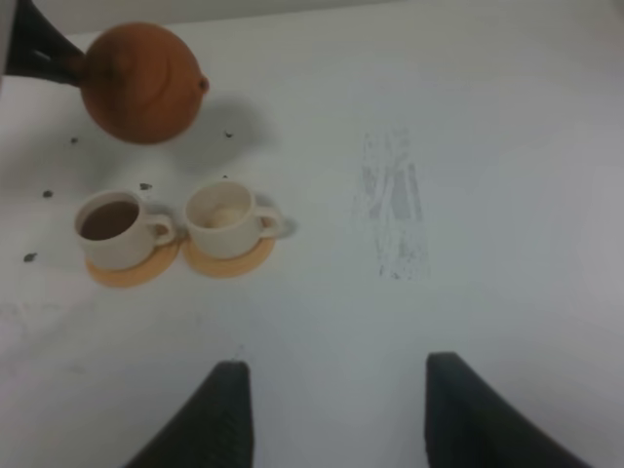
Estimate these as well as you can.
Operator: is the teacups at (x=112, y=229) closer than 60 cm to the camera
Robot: Yes
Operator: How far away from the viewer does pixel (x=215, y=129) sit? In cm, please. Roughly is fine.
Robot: 41 cm from the camera.
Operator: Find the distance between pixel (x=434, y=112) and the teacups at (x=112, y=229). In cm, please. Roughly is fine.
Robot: Estimated: 22 cm.
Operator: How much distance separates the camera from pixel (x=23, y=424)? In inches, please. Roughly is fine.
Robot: Maybe 10 in.
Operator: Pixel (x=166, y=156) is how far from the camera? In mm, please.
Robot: 392 mm from the camera.
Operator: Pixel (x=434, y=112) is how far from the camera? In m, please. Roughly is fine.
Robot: 0.39 m from the camera.
